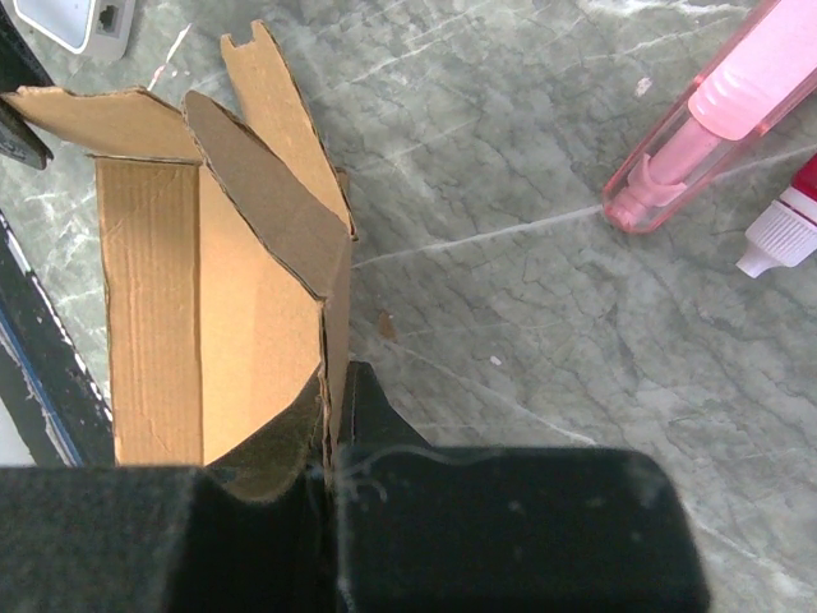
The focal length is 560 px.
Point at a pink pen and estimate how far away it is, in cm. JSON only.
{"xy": [798, 37], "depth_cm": 14.3}
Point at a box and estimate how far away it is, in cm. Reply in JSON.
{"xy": [230, 370], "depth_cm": 29.1}
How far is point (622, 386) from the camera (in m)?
0.196
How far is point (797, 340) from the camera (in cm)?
16.7
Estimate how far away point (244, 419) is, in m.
0.295
